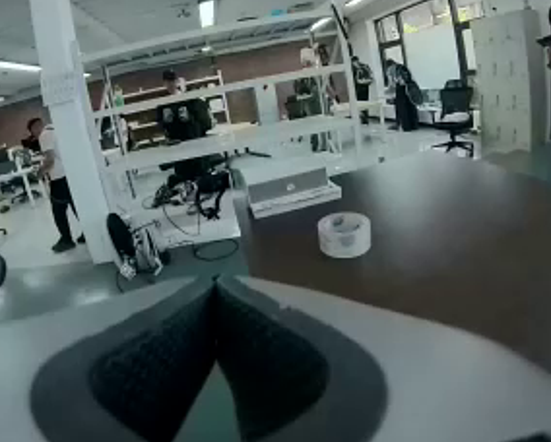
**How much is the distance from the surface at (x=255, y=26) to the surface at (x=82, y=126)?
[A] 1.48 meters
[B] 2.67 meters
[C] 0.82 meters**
[A]

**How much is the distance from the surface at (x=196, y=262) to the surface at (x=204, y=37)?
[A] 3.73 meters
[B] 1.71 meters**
[B]

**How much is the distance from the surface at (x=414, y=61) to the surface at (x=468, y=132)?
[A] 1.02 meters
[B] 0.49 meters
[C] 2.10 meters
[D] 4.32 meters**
[C]

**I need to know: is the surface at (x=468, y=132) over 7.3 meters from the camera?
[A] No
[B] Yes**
[A]

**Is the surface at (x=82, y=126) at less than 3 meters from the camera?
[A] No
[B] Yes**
[B]

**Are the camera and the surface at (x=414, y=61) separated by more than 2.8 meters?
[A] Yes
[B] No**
[A]

